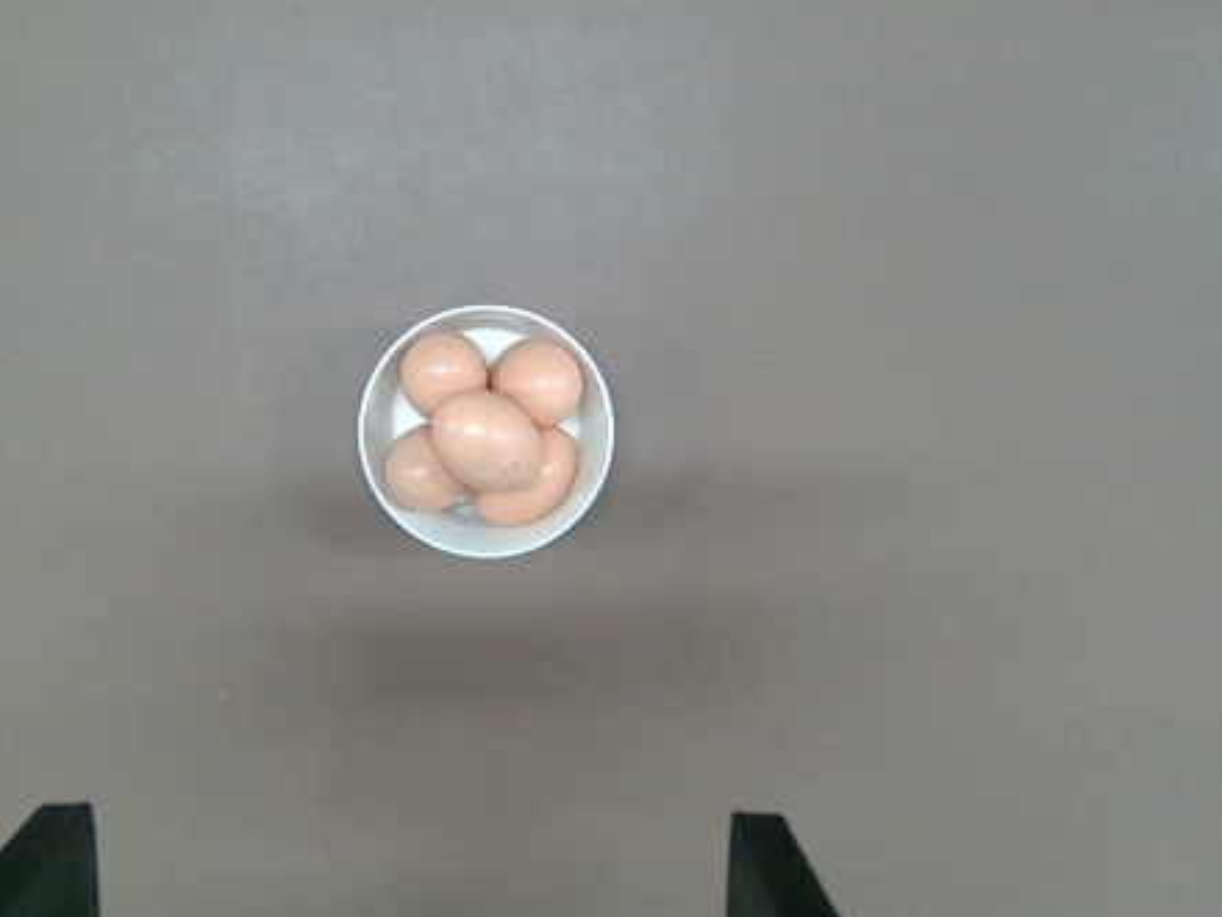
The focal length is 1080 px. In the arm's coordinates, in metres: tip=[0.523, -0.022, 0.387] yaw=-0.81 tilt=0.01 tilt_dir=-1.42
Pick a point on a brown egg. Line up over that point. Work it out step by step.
Brown egg: at (506, 509)
Going straight down, the gripper lands at: (456, 482)
Gap right in the image ≈ 0.024 m
Gap up in the image ≈ -0.014 m
Image right, in the arm's axes = (cos(yaw), sin(yaw)) = (cos(-0.81), sin(-0.81)) = (0.689, -0.724)
Image up, in the arm's axes = (-sin(yaw), cos(yaw)) = (0.724, 0.689)
Move = gap right × image right + gap up × image up = 0.024 × (0.689, -0.724) + (-0.014) × (0.724, 0.689) = (0.006, -0.027) m
Target = tip + move = (0.523, -0.022) + (0.006, -0.027) = (0.529, -0.049) m
Length of the move = √(0.006² + (-0.027)²) = 0.028 m
Lined up already (within 0.02 m)? 0.028 ≥ 0.02, so no
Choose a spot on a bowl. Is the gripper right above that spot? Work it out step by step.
Bowl: at (490, 326)
Going straight down, the gripper lands at: (456, 482)
Gap right in the image ≈ 0.018 m
Gap up in the image ≈ 0.071 m
Image right, in the arm's axes = (cos(yaw), sin(yaw)) = (cos(-0.81), sin(-0.81)) = (0.689, -0.724)
Image up, in the arm's axes = (-sin(yaw), cos(yaw)) = (0.724, 0.689)
Move = gap right × image right + gap up × image up = 0.018 × (0.689, -0.724) + 0.071 × (0.724, 0.689) = (0.064, 0.036) m
Target = tip + move = (0.523, -0.022) + (0.064, 0.036) = (0.587, 0.014) m
Length of the move = √(0.064² + 0.036²) = 0.073 m
Lined up (within 0.02 m)? 0.073 ≥ 0.02, so no
